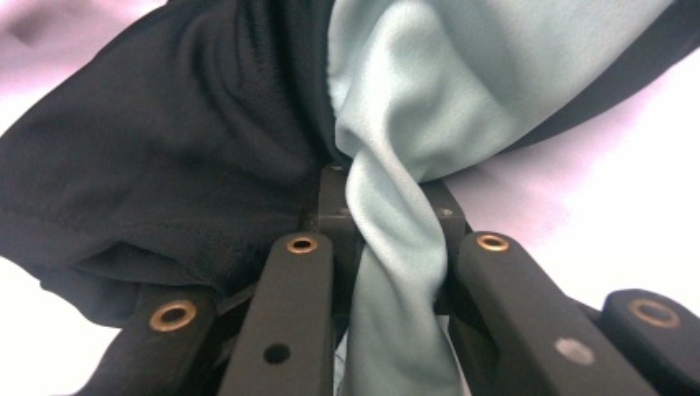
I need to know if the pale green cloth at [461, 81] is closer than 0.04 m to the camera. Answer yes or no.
no
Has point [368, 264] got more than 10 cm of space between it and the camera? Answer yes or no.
no
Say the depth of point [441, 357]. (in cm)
7.1 cm
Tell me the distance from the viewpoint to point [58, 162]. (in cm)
11.8 cm
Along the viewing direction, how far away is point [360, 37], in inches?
3.3 in
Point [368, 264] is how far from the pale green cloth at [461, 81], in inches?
1.8 in
